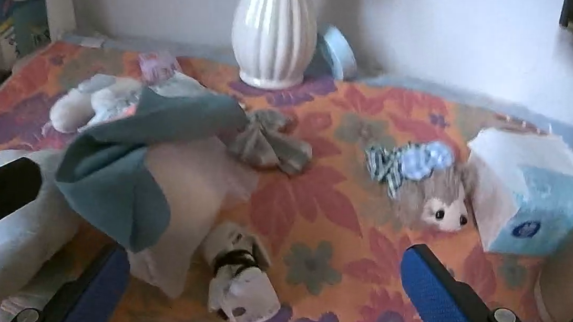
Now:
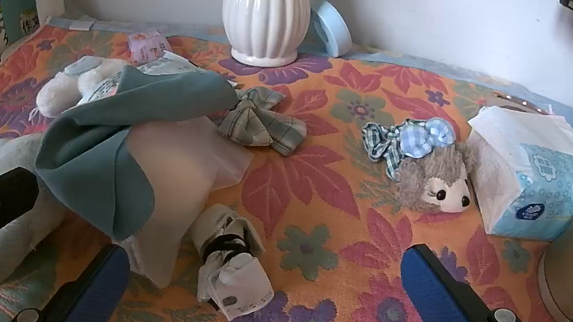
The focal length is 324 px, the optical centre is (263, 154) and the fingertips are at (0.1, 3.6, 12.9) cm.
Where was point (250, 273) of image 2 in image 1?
[259, 286]
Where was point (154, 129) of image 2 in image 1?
[170, 148]
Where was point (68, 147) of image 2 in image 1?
[87, 163]
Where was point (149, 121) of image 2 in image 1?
[166, 140]
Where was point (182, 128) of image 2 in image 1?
[195, 148]
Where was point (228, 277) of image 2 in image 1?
[238, 288]
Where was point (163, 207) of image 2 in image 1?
[177, 222]
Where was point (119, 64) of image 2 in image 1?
[132, 84]
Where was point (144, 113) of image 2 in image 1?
[162, 133]
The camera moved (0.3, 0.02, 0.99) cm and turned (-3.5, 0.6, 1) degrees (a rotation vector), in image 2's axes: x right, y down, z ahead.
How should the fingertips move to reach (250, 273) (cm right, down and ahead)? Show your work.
In image 1: (259, 286)
Lens distortion: small
Without the rotation = (259, 286) rotated by (3.5, -0.6, -1) degrees = (258, 264)
Parallax in y = 264 − 273 = -9 px, too small to triangulate
Depth ≈ 13.1 cm
Right of the camera ≈ -0.5 cm
Down from the camera ≈ 5.1 cm
From the fingertips = (right, down, depth) − fingertips = (-0.5, 5.1, 13.1) − (0.1, 3.6, 12.9) = (-0.6, 1.5, 0.2) cm
If I closed now, would that point be between the fingertips? maybe
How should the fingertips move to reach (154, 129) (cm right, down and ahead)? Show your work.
In image 1: (170, 148)
Lens distortion: too large to triangulate
Depth ≈ 15.5 cm
Right of the camera ≈ -5.4 cm
Down from the camera ≈ -1.2 cm
From the fingertips = (right, down, depth) − fingertips = (-5.4, -1.2, 15.5) − (0.1, 3.6, 12.9) = (-5.5, -4.8, 2.6) cm
If I closed now, would that point be between the fingertips? no
